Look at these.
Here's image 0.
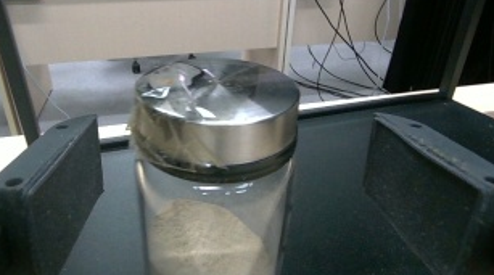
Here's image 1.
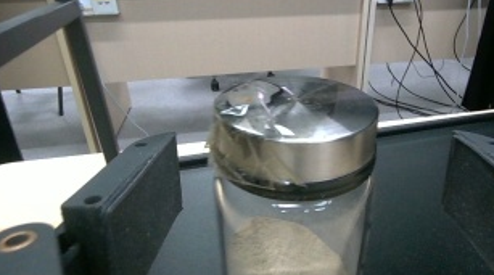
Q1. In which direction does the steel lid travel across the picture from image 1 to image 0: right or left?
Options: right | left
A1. left

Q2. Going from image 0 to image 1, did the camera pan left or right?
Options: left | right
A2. left

